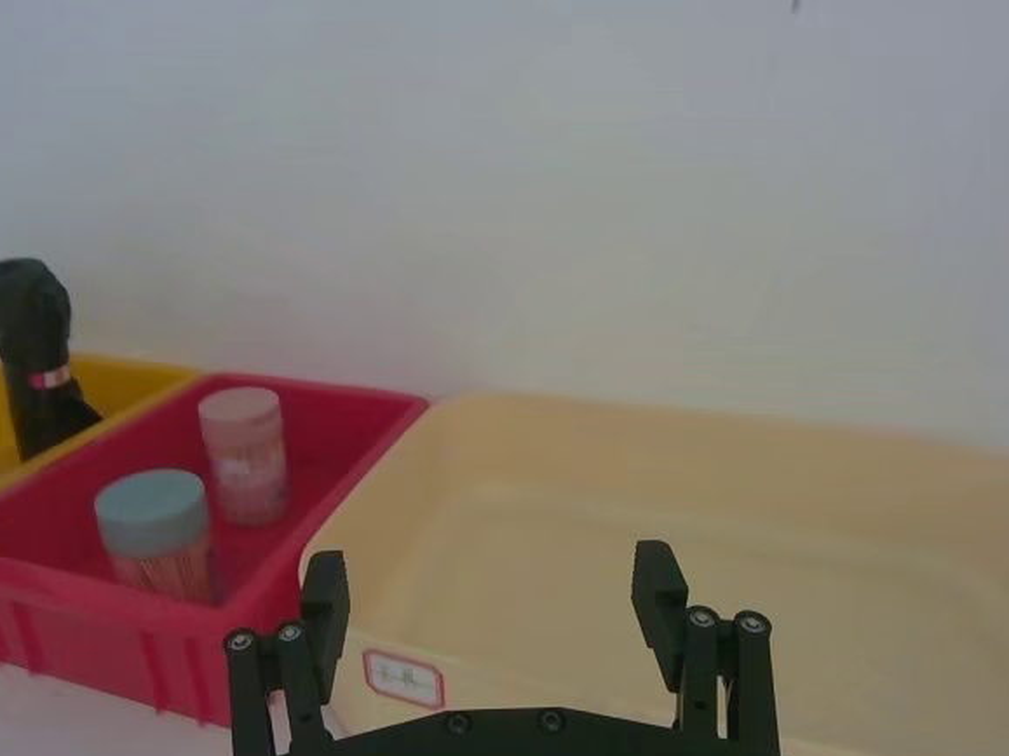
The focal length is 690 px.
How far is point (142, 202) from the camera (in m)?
0.49
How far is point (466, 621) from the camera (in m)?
0.38
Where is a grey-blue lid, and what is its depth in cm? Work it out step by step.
Pixel: (152, 513)
Endpoints: (98, 526), (204, 500)
Size in pixels = sqrt((204 - 98)^2 + (526 - 500)^2) = 109 px
Physical size ≈ 4.8 cm
Depth = focal length * physical size / size in pixels = 690 * 4.8 / 109 = 30.4 cm
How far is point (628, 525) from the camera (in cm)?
44.7
